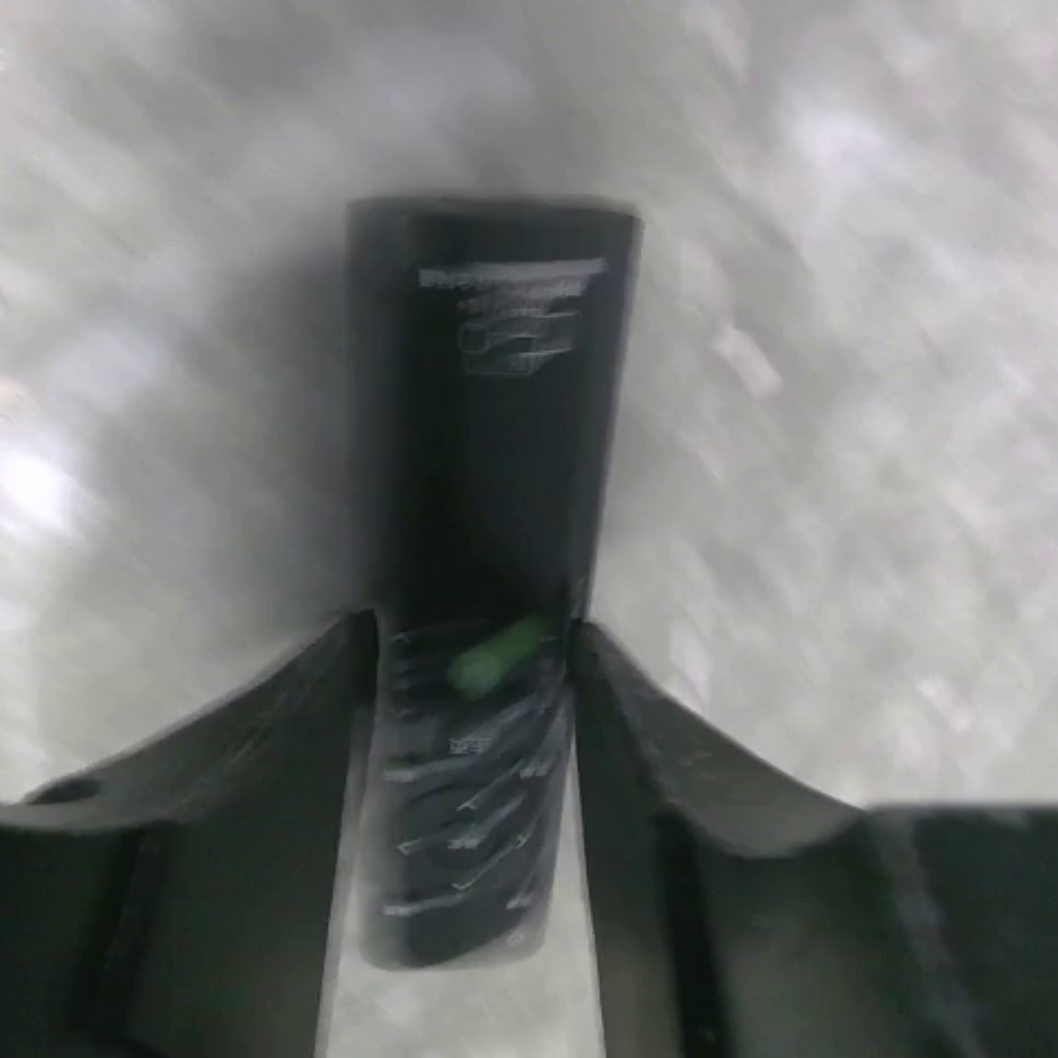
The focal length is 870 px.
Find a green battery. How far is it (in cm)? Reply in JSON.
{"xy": [492, 660], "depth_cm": 14.1}
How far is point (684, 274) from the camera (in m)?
0.152
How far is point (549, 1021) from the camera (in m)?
0.268
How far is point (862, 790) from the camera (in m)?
0.267
